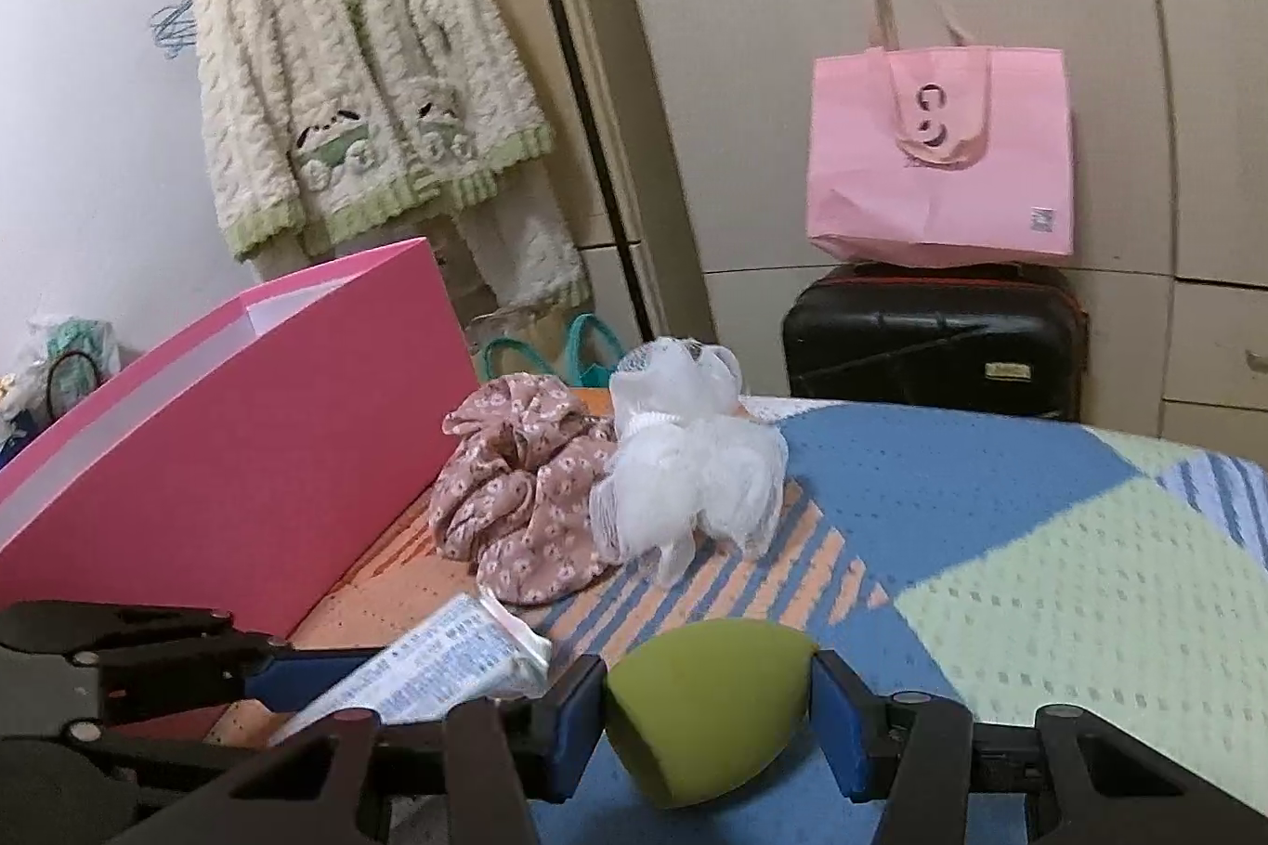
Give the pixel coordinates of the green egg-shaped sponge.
(707, 711)
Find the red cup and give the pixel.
I can't find the red cup in this picture.
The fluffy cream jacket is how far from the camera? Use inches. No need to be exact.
about 30 inches
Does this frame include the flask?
no
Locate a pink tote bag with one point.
(939, 149)
